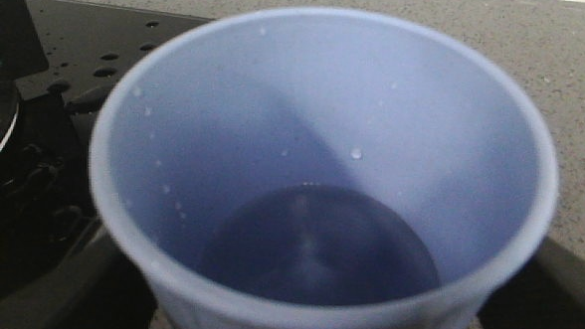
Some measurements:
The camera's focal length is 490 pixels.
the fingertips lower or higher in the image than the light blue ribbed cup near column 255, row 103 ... lower
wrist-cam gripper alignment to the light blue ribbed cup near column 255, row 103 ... 1.7 cm left / 2.9 cm up
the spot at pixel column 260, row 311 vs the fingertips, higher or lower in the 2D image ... lower
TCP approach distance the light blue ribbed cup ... 1.3 cm
